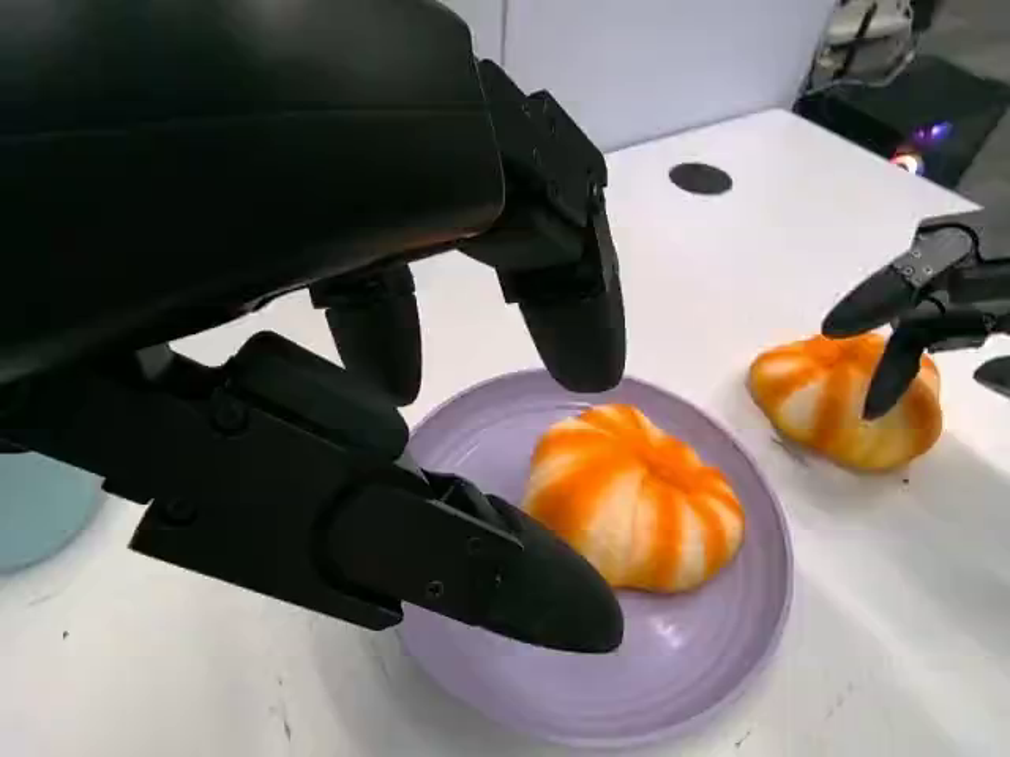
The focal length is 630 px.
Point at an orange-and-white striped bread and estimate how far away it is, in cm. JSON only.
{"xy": [632, 497], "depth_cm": 28.8}
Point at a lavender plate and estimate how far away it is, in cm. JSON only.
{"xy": [632, 678], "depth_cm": 27.4}
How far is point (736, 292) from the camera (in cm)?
46.8
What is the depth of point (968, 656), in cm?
28.8
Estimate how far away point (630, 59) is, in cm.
55.3
